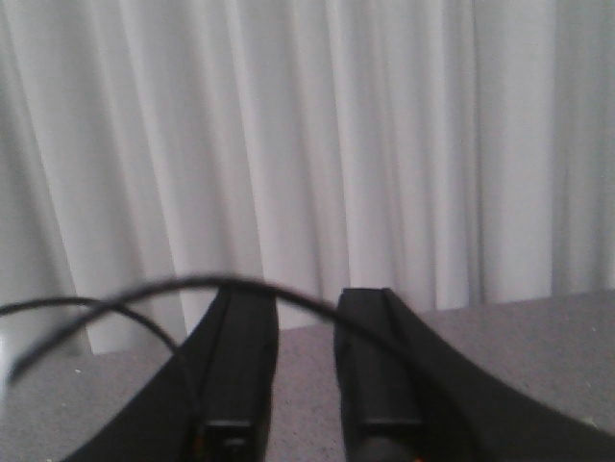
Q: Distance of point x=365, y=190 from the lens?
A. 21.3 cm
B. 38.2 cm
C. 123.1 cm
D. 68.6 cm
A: D
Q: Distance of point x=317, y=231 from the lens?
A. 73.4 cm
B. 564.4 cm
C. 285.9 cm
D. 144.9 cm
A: A
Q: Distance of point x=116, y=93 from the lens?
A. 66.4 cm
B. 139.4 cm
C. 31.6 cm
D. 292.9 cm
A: A
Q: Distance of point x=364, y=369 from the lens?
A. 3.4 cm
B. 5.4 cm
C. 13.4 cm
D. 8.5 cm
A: D
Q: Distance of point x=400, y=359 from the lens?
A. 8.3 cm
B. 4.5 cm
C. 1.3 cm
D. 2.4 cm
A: A
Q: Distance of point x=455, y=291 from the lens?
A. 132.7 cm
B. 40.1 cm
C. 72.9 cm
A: C
